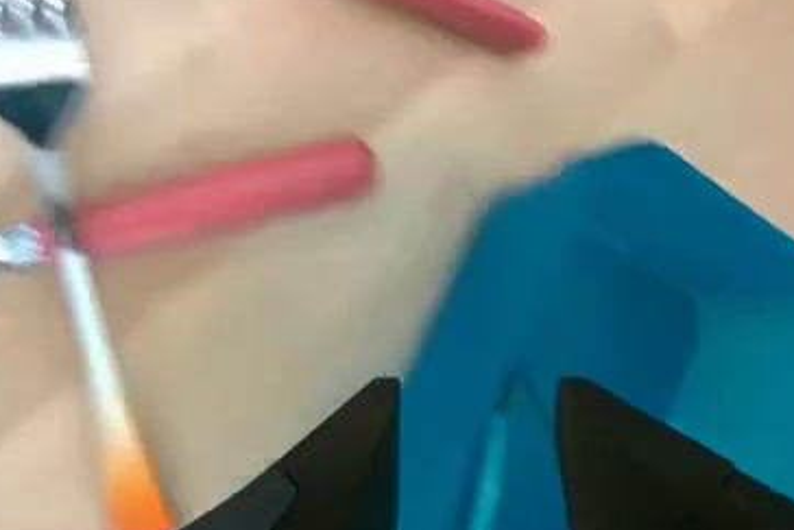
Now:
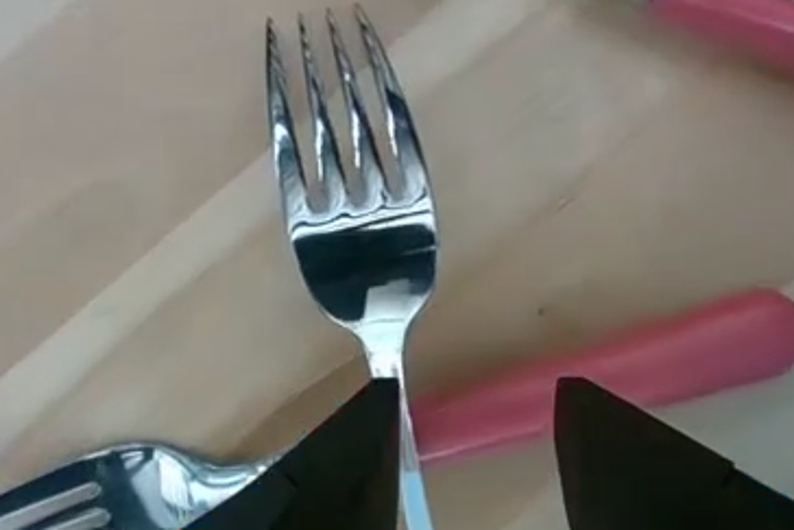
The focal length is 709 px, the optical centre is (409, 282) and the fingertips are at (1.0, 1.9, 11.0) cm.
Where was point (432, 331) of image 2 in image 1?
[94, 153]
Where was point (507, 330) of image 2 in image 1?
[154, 155]
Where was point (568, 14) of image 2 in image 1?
out of view
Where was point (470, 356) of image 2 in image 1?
[127, 173]
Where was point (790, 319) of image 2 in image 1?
[369, 159]
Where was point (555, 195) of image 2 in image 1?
[190, 59]
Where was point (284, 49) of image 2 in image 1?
out of view
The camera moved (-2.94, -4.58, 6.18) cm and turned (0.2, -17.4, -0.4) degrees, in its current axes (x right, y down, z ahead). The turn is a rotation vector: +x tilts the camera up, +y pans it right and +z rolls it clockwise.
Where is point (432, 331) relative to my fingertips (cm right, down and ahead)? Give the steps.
In image 1: (94, 153)
Lens distortion: small
Corrected for the turn = (94, 153) rotated by (-0.2, 17.4, 0.4) degrees = (328, 164)
Parallax in y = 164 - 331 = -167 px
Pixels from centre = 164 - 282 = -118 px
Depth = (focal length · move down - pixels from centre · move ahead) / parallax = (709 · (-4.58) - (-118) · 6.18) / (-167) = (-3247.22 - (-729.24)) / (-167) = -2517.98 / (-167) = 15.1 cm
Right of the camera = (x - centre x) · depth / focal length = (432 - 409) · 15.1 / 709 = 0.5 cm
Down from the camera = (y - centre y) · depth / focal length = (331 - 282) · 15.1 / 709 = 1.0 cm
From the fingertips = (right, down, depth) - fingertips = (0.5, 1.0, 15.1) - (1.0, 1.9, 11.0) = (-0.5, -0.9, 4.1) cm
If I closed now, would that point be between the fingertips? no
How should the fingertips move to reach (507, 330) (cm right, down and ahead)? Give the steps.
In image 1: (154, 155)
Lens distortion: small
Corrected for the turn = (154, 155) rotated by (-0.2, 17.4, 0.4) degrees = (380, 164)
Parallax in y = 164 - 330 = -166 px
Pixels from centre = 164 - 282 = -118 px
Depth = (focal length · move down - pixels from centre · move ahead) / parallax = (709 · (-4.58) - (-118) · 6.18) / (-166) = (-3247.22 - (-729.24)) / (-166) = -2517.98 / (-166) = 15.2 cm
Right of the camera = (x - centre x) · depth / focal length = (507 - 409) · 15.2 / 709 = 2.1 cm
Down from the camera = (y - centre y) · depth / focal length = (330 - 282) · 15.2 / 709 = 1.0 cm
From the fingertips = (right, down, depth) - fingertips = (2.1, 1.0, 15.2) - (1.0, 1.9, 11.0) = (1.1, -0.9, 4.2) cm
If I closed now, would that point be between the fingertips? no
